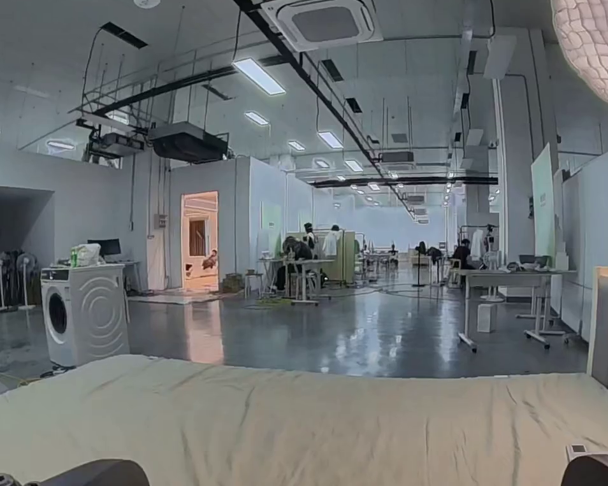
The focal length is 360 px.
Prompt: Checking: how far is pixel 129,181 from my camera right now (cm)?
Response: about 776.2 centimetres

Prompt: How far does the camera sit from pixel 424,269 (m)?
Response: about 7.035 metres

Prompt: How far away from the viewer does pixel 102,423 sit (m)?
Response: about 0.808 metres

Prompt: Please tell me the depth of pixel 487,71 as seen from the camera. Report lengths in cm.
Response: about 449.9 centimetres

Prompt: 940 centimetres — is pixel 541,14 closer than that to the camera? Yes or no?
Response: yes

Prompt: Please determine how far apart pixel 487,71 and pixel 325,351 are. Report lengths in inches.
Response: about 177.3 inches

